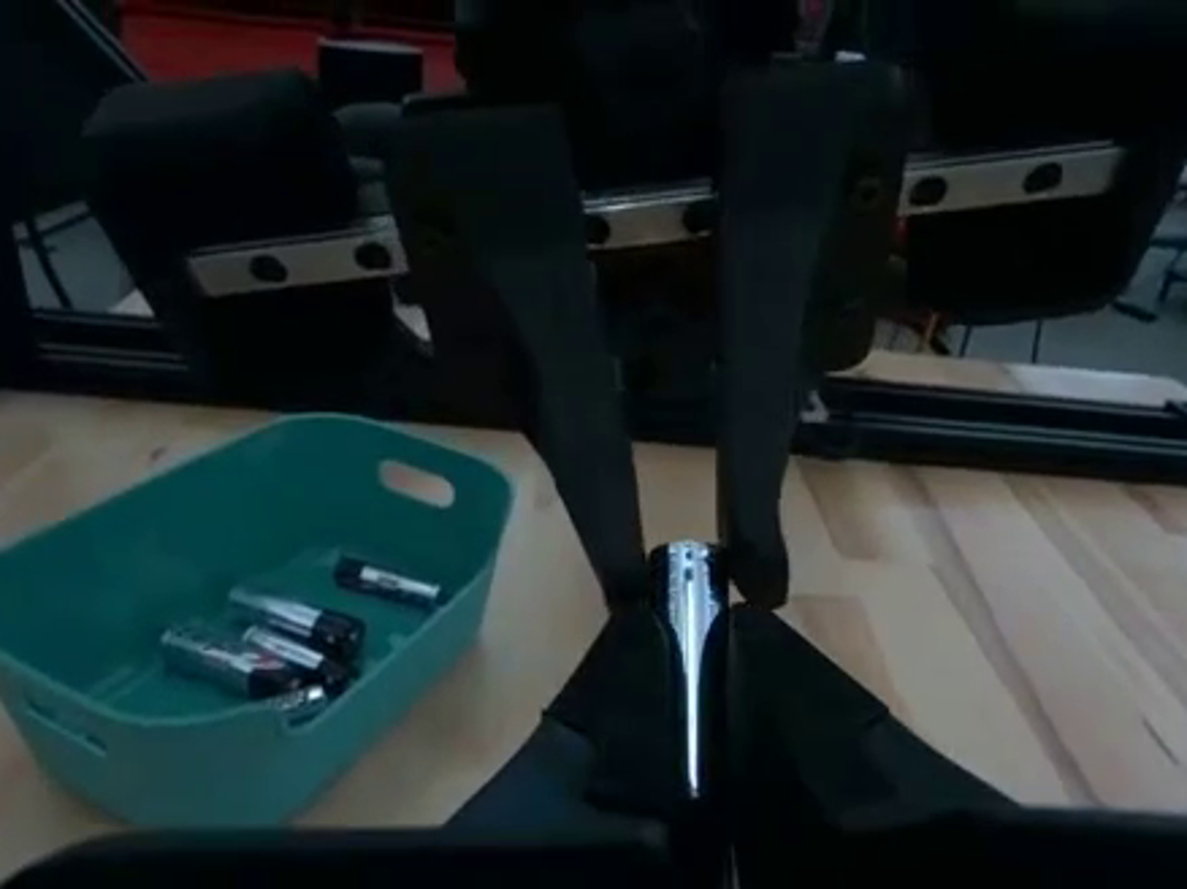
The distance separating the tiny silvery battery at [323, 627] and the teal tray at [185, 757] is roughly 0.10m.
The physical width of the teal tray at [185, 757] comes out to 0.15m.
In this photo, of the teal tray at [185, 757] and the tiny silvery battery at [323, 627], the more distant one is the tiny silvery battery.
